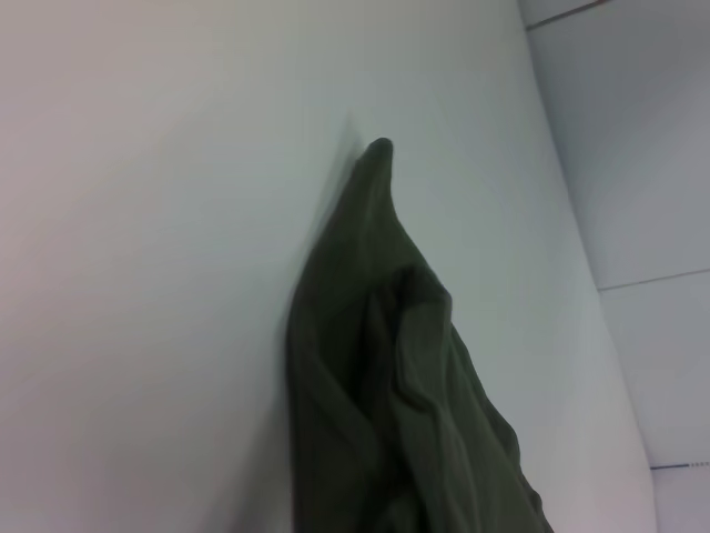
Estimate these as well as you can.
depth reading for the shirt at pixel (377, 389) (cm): 25
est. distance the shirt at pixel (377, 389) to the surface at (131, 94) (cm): 14
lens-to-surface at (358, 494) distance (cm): 22
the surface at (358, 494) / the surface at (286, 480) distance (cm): 3
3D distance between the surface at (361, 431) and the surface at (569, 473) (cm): 40
